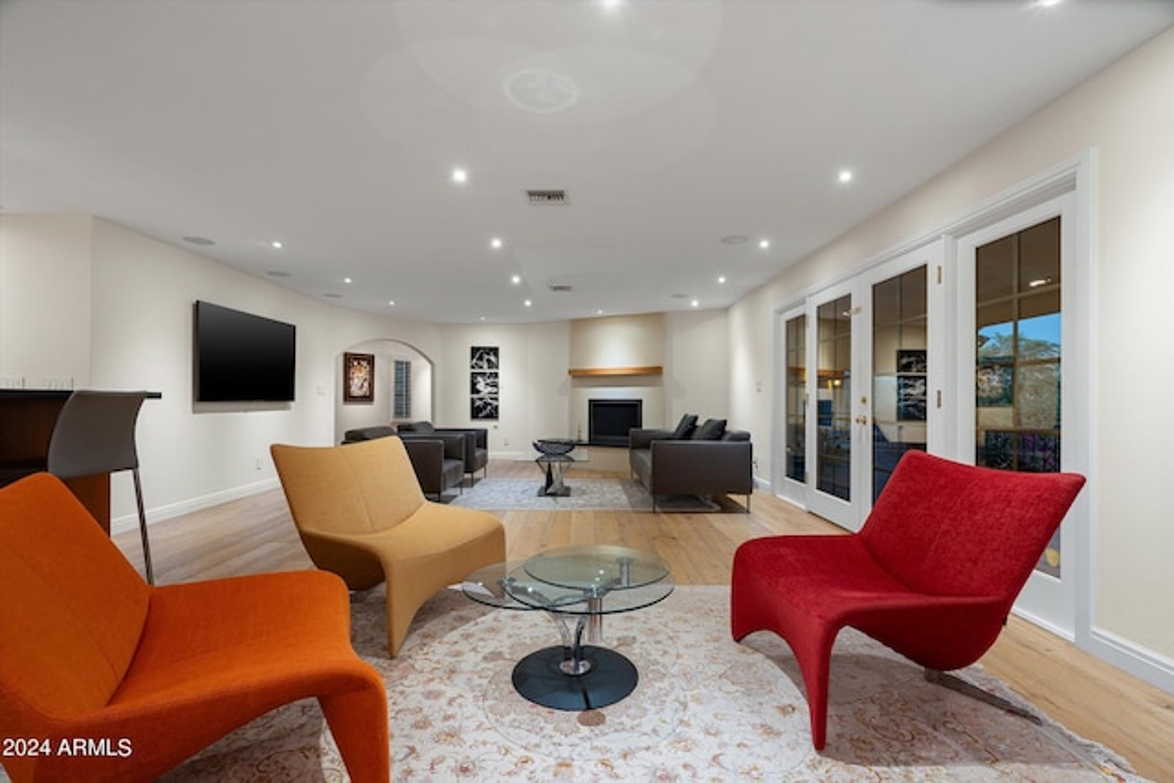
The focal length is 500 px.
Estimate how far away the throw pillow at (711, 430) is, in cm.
535.9
